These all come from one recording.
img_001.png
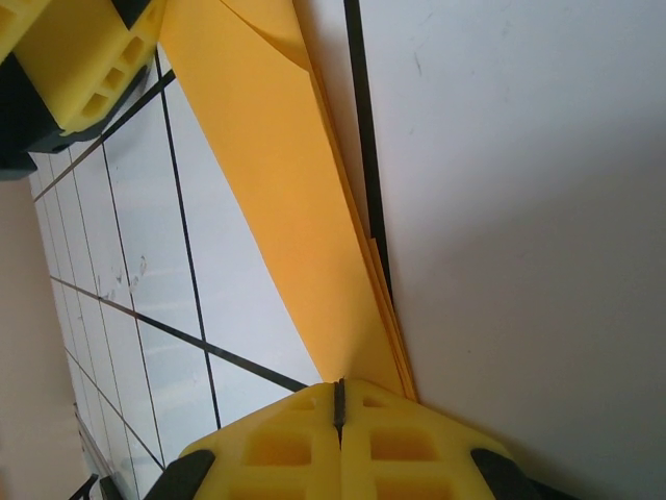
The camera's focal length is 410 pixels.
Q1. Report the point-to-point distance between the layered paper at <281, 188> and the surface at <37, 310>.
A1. The Euclidean distance from the layered paper at <281, 188> to the surface at <37, 310> measures 618mm.

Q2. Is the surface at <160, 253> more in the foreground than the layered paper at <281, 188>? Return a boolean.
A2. False

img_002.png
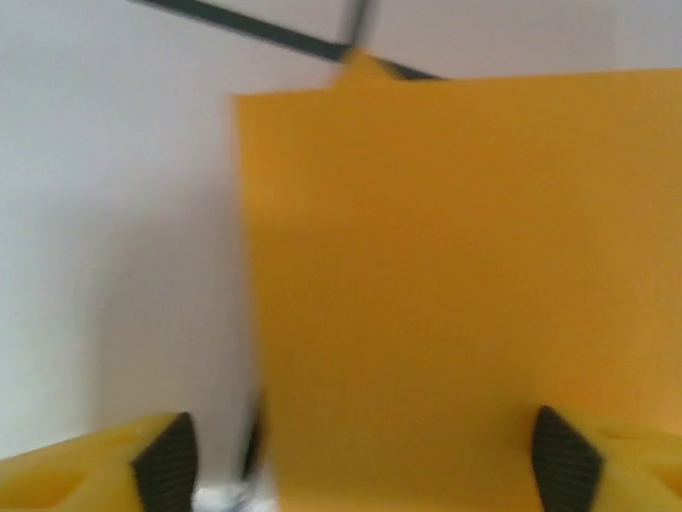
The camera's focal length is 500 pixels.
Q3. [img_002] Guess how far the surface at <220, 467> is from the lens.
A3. The surface at <220, 467> appears at a camera distance of 104mm.

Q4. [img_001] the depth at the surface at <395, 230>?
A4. The scene depth at the surface at <395, 230> is 78mm.

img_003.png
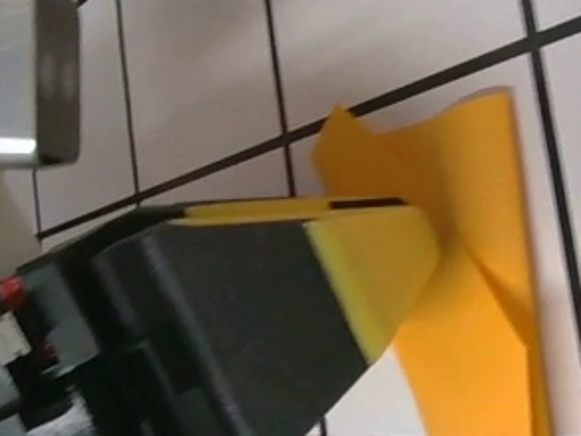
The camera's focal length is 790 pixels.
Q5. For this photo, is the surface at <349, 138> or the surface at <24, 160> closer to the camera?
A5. Comparing the surface at <349, 138> and the surface at <24, 160>, the smaller distance from the camera belongs to the surface at <24, 160>.

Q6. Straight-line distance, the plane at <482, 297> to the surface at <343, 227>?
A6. The estimated distance from the surface at <343, 227> to the plane at <482, 297> is 49mm.

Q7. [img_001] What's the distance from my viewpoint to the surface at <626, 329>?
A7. The surface at <626, 329> lies at roughly 52mm from the camera.

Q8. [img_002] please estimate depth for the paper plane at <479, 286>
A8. From where the picture was taken, the paper plane at <479, 286> is about 106mm away.

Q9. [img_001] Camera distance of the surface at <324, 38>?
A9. The surface at <324, 38> appears at a camera distance of 83mm.

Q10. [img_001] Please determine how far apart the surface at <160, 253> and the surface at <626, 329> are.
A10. A straight line from the surface at <160, 253> to the surface at <626, 329> would be 175mm long.

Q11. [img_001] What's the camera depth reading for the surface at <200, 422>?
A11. The estimated depth of the surface at <200, 422> from the camera is 184mm.

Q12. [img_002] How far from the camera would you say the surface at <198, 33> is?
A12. From the lens, the surface at <198, 33> is about 96mm away.

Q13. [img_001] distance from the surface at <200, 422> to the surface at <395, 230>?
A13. The straight-line distance between the surface at <200, 422> and the surface at <395, 230> is 151mm.

